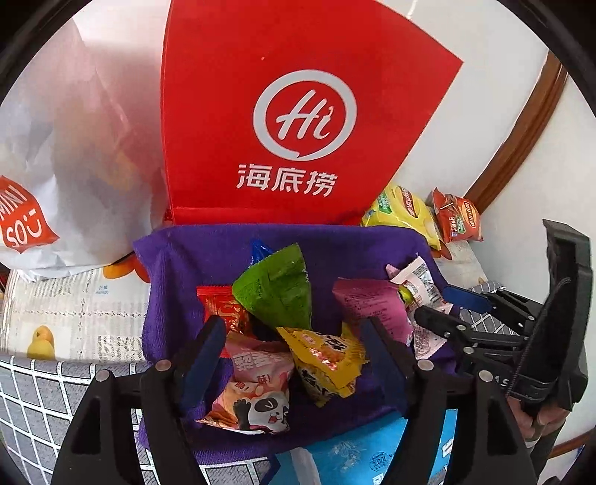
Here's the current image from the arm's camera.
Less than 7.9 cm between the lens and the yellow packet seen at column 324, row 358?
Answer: Nope.
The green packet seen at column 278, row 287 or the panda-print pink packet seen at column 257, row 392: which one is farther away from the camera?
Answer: The green packet.
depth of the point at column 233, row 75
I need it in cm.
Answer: Approximately 11.8 cm.
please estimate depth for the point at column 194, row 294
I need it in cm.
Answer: Approximately 20.1 cm.
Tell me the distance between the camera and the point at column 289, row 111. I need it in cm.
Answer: Approximately 15.3 cm.
